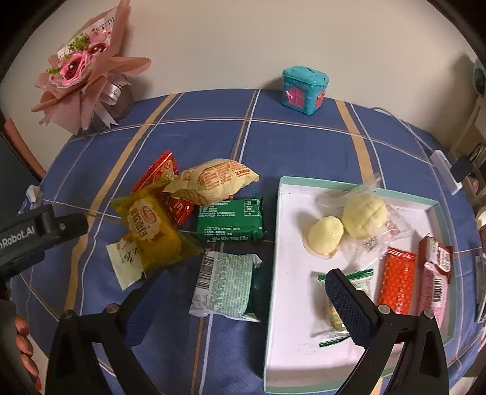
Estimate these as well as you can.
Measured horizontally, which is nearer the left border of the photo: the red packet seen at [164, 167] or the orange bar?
the red packet
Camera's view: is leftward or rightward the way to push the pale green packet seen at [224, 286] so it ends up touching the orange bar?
rightward
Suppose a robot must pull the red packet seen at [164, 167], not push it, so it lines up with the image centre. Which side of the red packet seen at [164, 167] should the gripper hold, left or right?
right
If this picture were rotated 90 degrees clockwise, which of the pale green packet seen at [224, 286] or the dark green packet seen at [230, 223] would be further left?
the pale green packet
